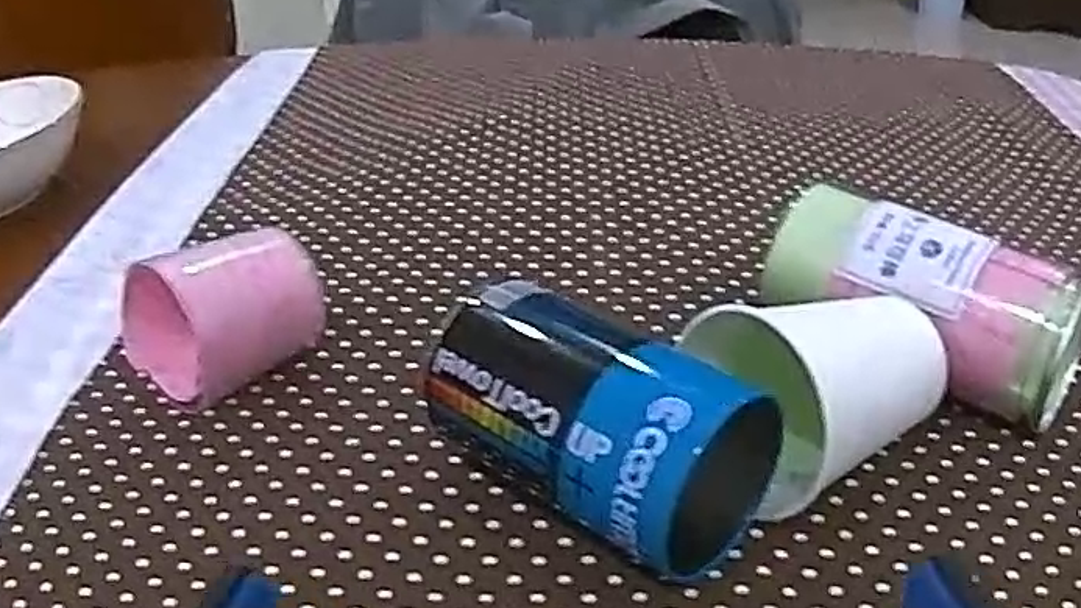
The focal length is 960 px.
The white cup seen at 824,370 stays put; if you carried the blue can-like cup seen at 609,432 there, would you move it right or left across the image?
Answer:
right
In the picture, would the pink-green tumbler seen at 950,293 be moved right or left to get to the pink cup seen at 216,306?
Answer:
left
Is the pink cup seen at 216,306 narrower than a width of 3 cm? (Y/N)
Answer:
N
Tell me whether the pink-green tumbler seen at 950,293 needs to go down or up in the image to reach the blue can-like cup seen at 609,432.
Answer:
down
If the pink cup seen at 216,306 were slid to the blue can-like cup seen at 609,432, which way would it move in the image, down or up?
Answer:
down
